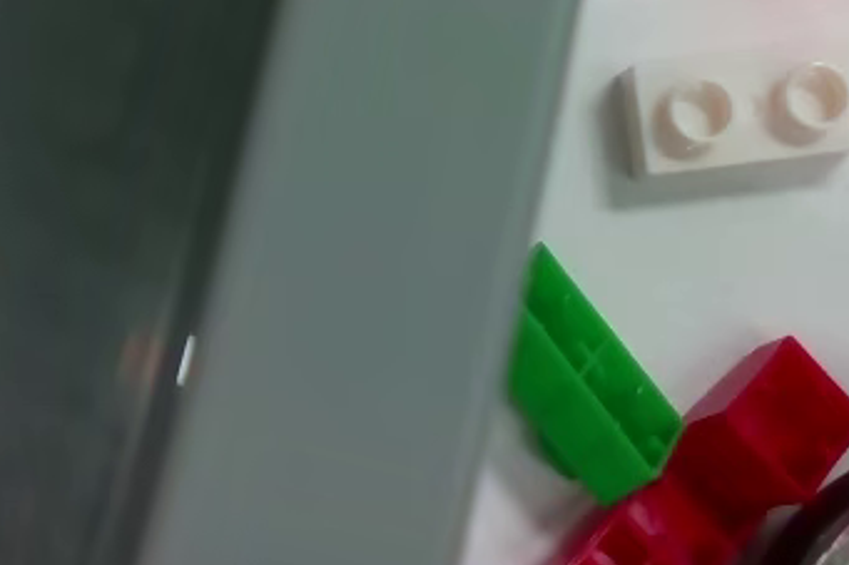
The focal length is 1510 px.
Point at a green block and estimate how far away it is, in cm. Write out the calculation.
Pixel: (603, 419)
Edges: (527, 416), (619, 344)
Size in the image = √((619 − 527)² + (416 − 344)²) = 117 px
Real size ≈ 1.6 cm
Distance from the camera = focal length × real size ÷ size in the image = 1510 × 1.6 ÷ 117 = 20.6 cm
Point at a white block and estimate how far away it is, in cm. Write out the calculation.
Pixel: (780, 103)
Edges: (735, 55), (749, 164)
Size in the image = √((749 − 735)² + (164 − 55)²) = 110 px
Real size ≈ 1.5 cm
Distance from the camera = focal length × real size ÷ size in the image = 1510 × 1.5 ÷ 110 = 20.6 cm
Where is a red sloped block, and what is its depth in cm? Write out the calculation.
Pixel: (763, 439)
Edges: (702, 503), (829, 377)
Size in the image = √((829 − 702)² + (503 − 377)²) = 179 px
Real size ≈ 2.4 cm
Distance from the camera = focal length × real size ÷ size in the image = 1510 × 2.4 ÷ 179 = 20.2 cm
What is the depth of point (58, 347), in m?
0.20
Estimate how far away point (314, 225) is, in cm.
5.5
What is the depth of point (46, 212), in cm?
20.5
